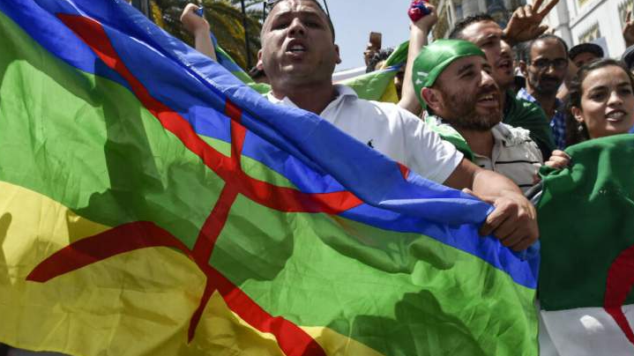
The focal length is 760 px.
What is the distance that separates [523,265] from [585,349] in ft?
1.57

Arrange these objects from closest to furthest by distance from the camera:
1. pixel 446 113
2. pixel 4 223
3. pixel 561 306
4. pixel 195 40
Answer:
1. pixel 4 223
2. pixel 561 306
3. pixel 446 113
4. pixel 195 40

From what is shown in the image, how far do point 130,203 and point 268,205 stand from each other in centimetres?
42

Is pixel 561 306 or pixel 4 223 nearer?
pixel 4 223

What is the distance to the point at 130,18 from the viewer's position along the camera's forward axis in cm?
242

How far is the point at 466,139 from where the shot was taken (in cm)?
316

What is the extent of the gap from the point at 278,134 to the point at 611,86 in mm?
1935

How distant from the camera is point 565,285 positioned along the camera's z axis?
2638mm

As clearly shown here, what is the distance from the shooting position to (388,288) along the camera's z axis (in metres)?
2.27

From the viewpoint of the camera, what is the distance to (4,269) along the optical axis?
7.14 feet

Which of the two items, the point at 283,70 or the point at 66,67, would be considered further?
the point at 283,70

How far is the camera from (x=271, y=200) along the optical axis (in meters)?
2.33

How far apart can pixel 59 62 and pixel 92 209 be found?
484mm

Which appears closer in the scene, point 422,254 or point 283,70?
point 422,254

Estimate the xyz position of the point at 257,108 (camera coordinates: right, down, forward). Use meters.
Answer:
(-0.18, -0.21, 2.33)

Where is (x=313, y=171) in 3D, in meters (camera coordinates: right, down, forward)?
(-0.01, -0.02, 2.34)

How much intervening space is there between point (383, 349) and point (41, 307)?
0.99 m

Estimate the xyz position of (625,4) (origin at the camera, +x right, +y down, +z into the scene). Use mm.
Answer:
(9037, -5084, 22646)

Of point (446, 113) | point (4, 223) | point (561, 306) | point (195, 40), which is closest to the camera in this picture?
point (4, 223)

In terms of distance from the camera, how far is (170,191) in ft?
7.59

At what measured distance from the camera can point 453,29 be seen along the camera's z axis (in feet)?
14.0

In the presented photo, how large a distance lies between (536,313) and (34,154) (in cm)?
162

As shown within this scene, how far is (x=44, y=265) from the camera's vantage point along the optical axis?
7.24 ft
